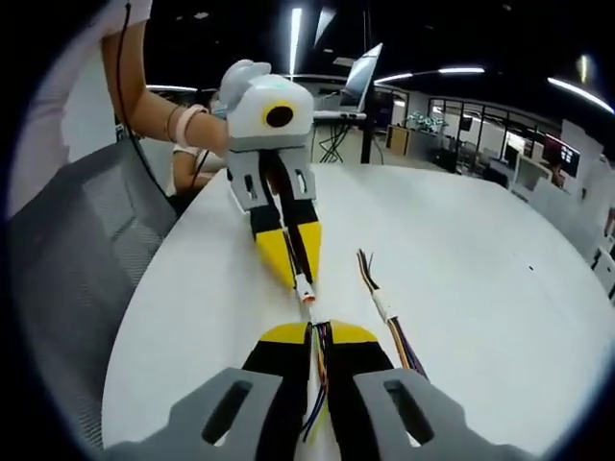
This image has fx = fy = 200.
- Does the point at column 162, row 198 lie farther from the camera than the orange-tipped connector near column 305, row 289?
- Yep.
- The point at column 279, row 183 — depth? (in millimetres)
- 195 mm.
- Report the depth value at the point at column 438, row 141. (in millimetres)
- 3903 mm.
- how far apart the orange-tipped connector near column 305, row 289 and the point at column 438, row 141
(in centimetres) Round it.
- 532 cm.
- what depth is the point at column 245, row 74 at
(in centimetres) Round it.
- 12 cm.
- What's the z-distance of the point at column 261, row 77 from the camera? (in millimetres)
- 134 mm.
